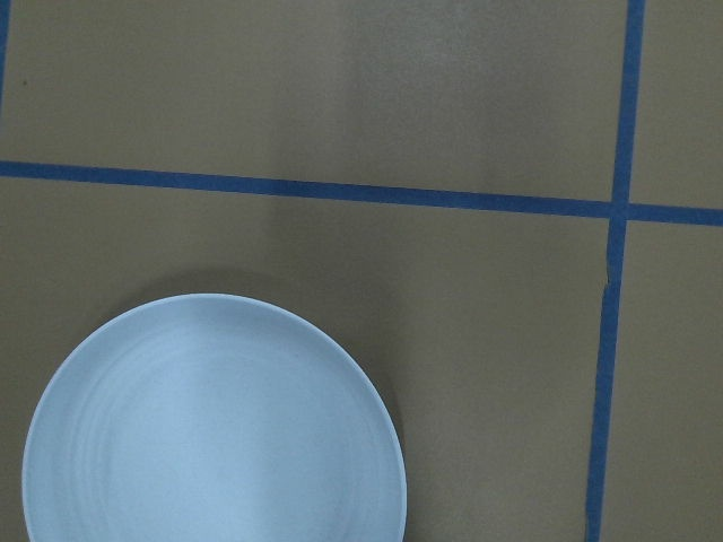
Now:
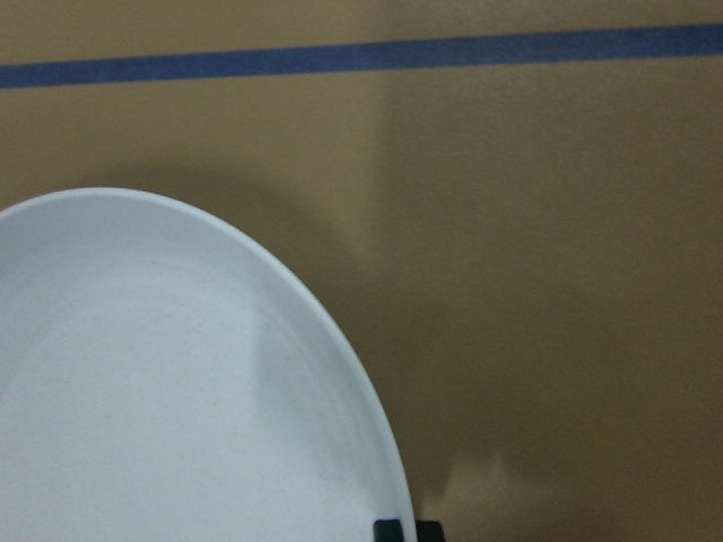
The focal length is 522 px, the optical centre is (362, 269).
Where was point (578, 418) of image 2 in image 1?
[422, 398]
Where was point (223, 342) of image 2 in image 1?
[225, 354]
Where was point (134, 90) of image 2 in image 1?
[169, 194]
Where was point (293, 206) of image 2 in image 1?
[268, 274]
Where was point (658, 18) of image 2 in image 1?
[472, 188]
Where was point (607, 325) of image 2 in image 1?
[439, 349]
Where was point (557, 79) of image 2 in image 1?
[420, 215]
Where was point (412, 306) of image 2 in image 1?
[336, 335]
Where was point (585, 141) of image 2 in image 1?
[432, 250]
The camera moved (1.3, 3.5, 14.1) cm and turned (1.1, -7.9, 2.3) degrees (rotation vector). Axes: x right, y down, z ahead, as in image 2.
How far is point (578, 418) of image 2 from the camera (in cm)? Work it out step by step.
In image 1: (422, 398)
Lens distortion: small
Corrected for the turn = (422, 398) rotated by (-1.1, 7.9, -2.3) degrees = (503, 408)
Disparity in x = 503 − 578 = -75 px
Pixels from centre = 503 − 362 = 141 px
Depth = (focal length × move right − pixels from centre × move ahead) / disparity = (522 × 1.3 − 141 × 14.1) / (-75) = (678.6 − 1988.1) / (-75) = -1309.5 / (-75) = 17.5 cm
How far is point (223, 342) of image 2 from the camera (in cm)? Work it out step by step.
In image 1: (225, 354)
Lens distortion: small
Corrected for the turn = (225, 354) rotated by (-1.1, 7.9, -2.3) degrees = (303, 366)
Disparity in x = 303 − 223 = 80 px
Pixels from centre = 303 − 362 = -59 px
Depth = (focal length × move right − pixels from centre × move ahead) / disparity = (522 × 1.3 − (-59) × 14.1) / 80 = (678.6 − (-831.9)) / 80 = 1510.5 / 80 = 18.9 cm
